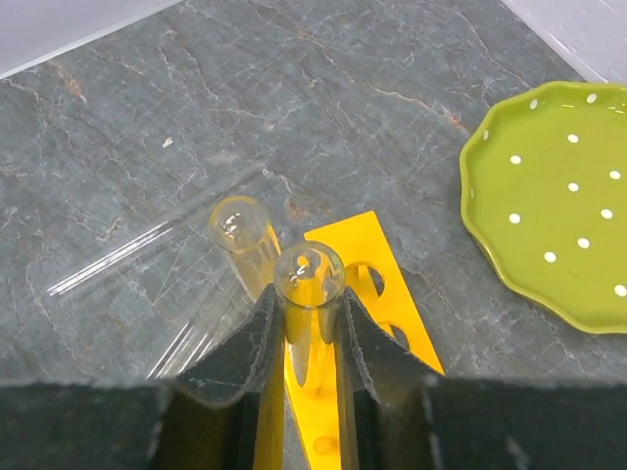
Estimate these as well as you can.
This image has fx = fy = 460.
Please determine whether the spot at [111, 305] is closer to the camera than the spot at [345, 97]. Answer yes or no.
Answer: yes
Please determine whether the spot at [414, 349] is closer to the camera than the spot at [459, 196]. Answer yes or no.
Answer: yes
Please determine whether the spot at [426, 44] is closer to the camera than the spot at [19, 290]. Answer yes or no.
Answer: no
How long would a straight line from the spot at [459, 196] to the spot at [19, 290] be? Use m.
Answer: 0.328
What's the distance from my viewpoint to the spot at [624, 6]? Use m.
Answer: 0.332
